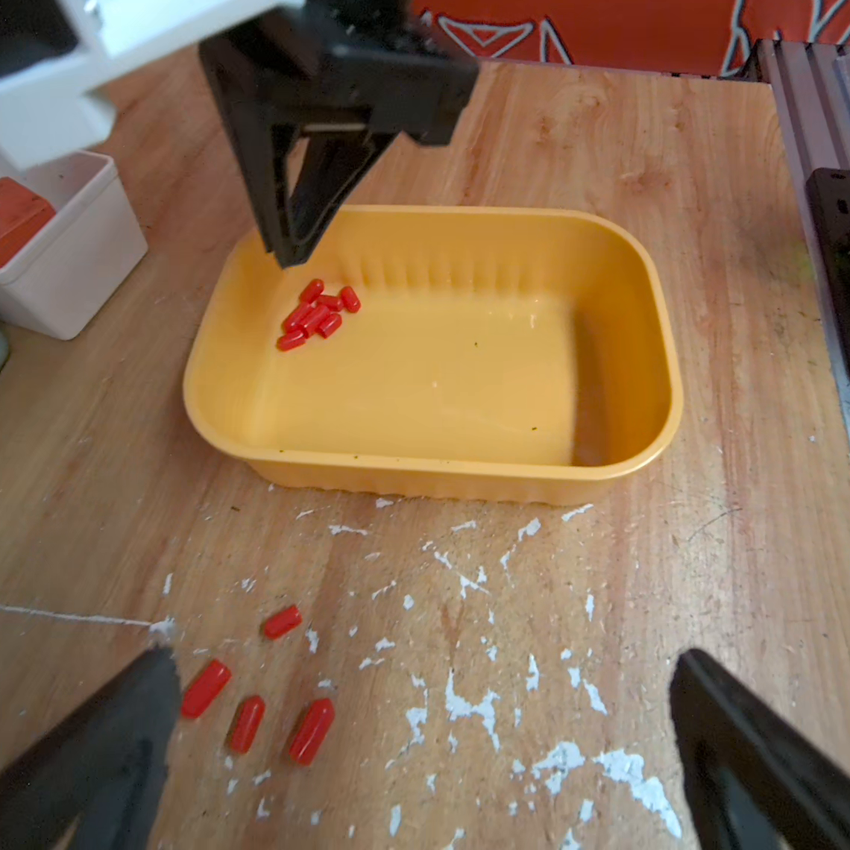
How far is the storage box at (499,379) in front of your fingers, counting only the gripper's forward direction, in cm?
22.4 centimetres.

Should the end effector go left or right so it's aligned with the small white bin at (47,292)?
Left.

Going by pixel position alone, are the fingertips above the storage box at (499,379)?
No.

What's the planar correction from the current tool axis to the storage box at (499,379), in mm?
Right by 53 millimetres, down by 52 millimetres.

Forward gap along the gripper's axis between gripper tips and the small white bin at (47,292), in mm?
246 millimetres.

